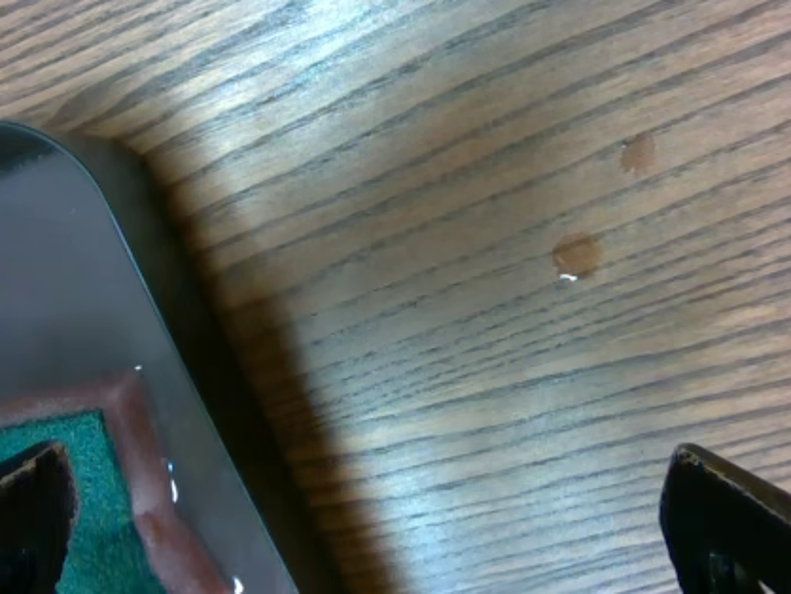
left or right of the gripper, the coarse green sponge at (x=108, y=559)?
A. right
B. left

B

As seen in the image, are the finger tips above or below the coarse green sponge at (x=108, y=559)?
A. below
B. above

B

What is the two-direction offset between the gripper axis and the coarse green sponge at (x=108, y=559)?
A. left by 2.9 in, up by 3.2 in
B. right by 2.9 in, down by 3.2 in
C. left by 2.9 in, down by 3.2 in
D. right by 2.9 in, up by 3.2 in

C

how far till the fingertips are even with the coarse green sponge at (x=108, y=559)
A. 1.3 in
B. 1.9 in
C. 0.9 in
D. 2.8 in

B

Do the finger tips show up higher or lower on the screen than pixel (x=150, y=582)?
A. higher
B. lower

A

